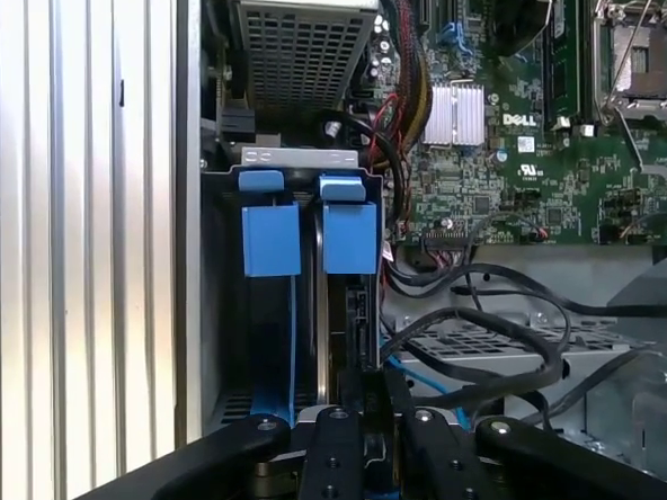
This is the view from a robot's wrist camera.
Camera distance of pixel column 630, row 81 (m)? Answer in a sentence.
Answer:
It's roughly 0.339 m from the lens.
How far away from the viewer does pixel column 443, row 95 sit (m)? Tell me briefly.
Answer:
About 0.313 m from the camera.
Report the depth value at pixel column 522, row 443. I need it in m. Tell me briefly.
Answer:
Estimated at 0.096 m.
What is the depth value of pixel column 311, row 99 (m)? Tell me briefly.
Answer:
0.255 m.
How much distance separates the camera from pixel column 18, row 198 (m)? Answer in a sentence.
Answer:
I'd say 0.293 m.
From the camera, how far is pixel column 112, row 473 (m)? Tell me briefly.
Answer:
Somewhere near 0.294 m.
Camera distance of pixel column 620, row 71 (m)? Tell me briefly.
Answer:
Approximately 0.319 m.
